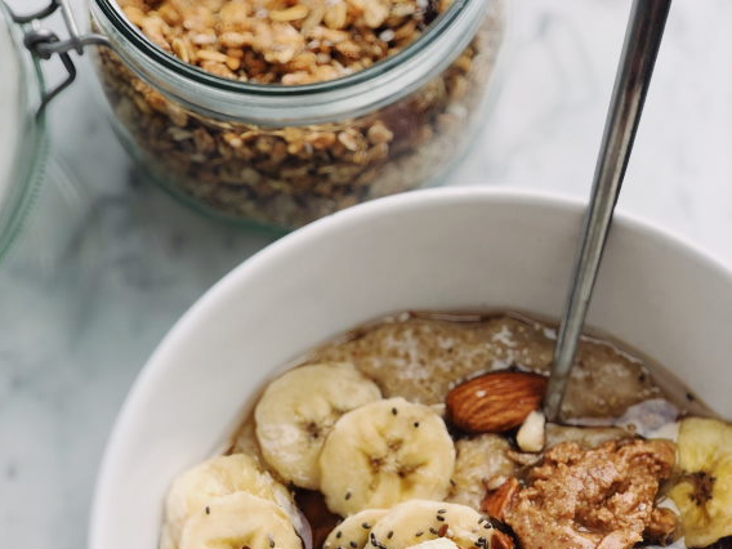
please estimate depth for the spot at x=495, y=327
Reply in plain English. Close to 0.455m.
From where this photo was taken, how far away is the banana slice near x=385, y=456? Reply in plain English. Roughly 0.440m from the viewpoint.
Tell me the distance between the camera and the spot at x=324, y=416. Reply in plain English. Depth: 0.446m.
Camera-to-whole almond near x=495, y=401 range? Reply in plain English. Roughly 0.442m from the viewpoint.
Let me know the depth of the spot at x=503, y=241. Reply in plain English. About 0.437m.
